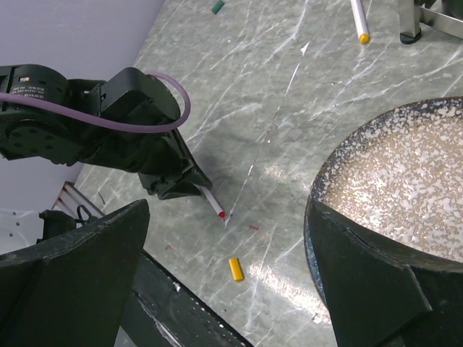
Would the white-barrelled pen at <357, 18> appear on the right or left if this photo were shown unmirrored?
right

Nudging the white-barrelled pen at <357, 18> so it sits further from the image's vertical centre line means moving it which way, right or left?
right

